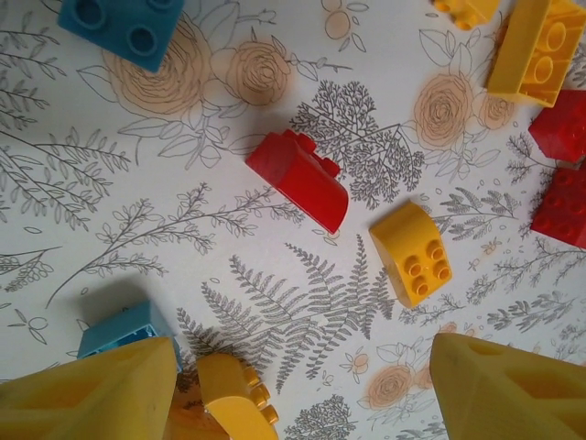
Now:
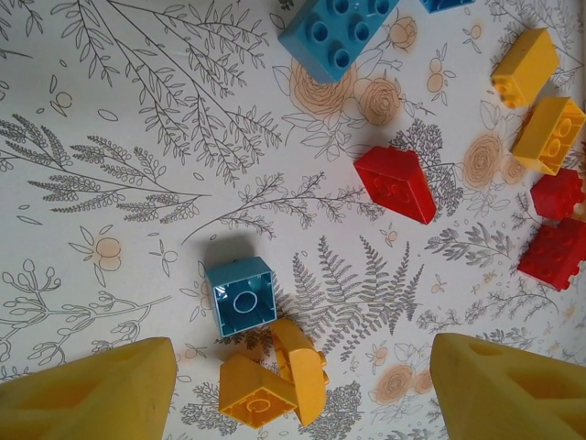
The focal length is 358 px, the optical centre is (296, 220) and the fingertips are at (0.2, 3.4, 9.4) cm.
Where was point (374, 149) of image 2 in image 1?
[268, 138]
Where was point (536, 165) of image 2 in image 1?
[522, 98]
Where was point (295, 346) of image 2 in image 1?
[214, 394]
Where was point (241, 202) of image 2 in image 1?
[104, 244]
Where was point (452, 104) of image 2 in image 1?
[374, 47]
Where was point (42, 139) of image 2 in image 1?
out of view
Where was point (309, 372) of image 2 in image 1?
[240, 419]
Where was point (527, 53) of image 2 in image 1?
out of view
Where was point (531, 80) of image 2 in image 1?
out of view
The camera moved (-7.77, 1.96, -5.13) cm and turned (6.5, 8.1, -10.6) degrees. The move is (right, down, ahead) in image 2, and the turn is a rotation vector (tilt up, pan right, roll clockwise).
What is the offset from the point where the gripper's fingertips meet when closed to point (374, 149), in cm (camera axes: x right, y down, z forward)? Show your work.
Same point in image 1: (268, 138)
Lens distortion: small
Without the rotation = (268, 138) rotated by (-6.5, -8.1, 10.6) degrees = (229, 170)
Parallax in x = 229 - 374 = -145 px
Pixels from centre = 229 - 296 = -67 px
Depth = (focal length * move right - pixels from centre * move ahead) / parallax = (358 * (-7.77) - (-67) * (-5.13)) / (-145) = (-2781.66 - 343.71) / (-145) = -3125.37 / (-145) = 21.6 cm
Right of the camera = (x - centre x) * depth / focal length = (374 - 296) * 21.6 / 358 = 4.7 cm
Down from the camera = (y - centre y) * depth / focal length = (149 - 220) * 21.6 / 358 = -4.3 cm
From the fingertips = (right, down, depth) - fingertips = (4.7, -4.3, 21.6) - (0.2, 3.4, 9.4) = (4.5, -7.7, 12.2) cm
Between the fingers? no
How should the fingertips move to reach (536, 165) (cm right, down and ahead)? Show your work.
Same point in image 1: (522, 98)
Lens distortion: small
Without the rotation = (522, 98) rotated by (-6.5, -8.1, 10.6) degrees = (465, 183)
Parallax in x = 465 - 536 = -71 px
Pixels from centre = 465 - 296 = 169 px
Depth = (focal length * move right - pixels from centre * move ahead) / parallax = (358 * (-7.77) - 169 * (-5.13)) / (-71) = (-2781.66 - (-866.97)) / (-71) = -1914.69 / (-71) = 27.0 cm
Right of the camera ~ 18.4 cm
Down from the camera ~ -4.2 cm
From the fingertips = (right, down, depth) - fingertips = (18.4, -4.2, 27.0) - (0.2, 3.4, 9.4) = (18.2, -7.6, 17.6) cm
Between the fingers? no
